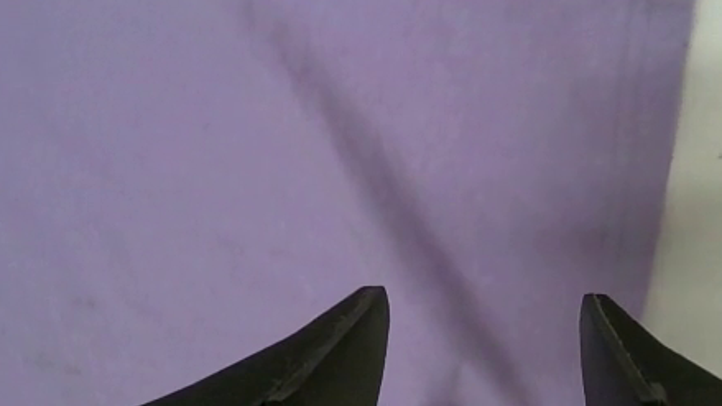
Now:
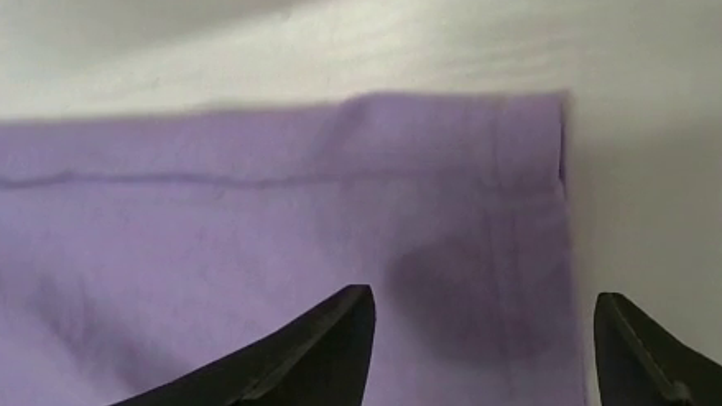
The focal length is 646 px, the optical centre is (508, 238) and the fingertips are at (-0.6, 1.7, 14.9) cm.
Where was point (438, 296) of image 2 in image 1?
[574, 99]
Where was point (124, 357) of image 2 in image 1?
[323, 99]
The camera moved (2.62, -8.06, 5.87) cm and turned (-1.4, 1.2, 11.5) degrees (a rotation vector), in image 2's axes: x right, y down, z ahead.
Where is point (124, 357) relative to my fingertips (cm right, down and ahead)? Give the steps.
Same point in image 1: (323, 99)
Lens distortion: small
With the camera's turn undone = (323, 99) rotated by (1.4, -1.2, -11.5) degrees = (281, 123)
Parallax in y = 123 - 357 = -234 px
Pixels from centre = 123 - 238 = -115 px
Depth = (focal length * move down - pixels from centre * move ahead) / parallax = (646 * (-8.06) - (-115) * 5.87) / (-234) = (-5206.76 - (-675.05)) / (-234) = -4531.71 / (-234) = 19.4 cm
Right of the camera ≈ -11.7 cm
Down from the camera ≈ 3.6 cm
From the fingertips = (right, down, depth) - fingertips = (-11.7, 3.6, 19.4) - (-0.6, 1.7, 14.9) = (-11.1, 1.9, 4.5) cm
Between the fingers? no
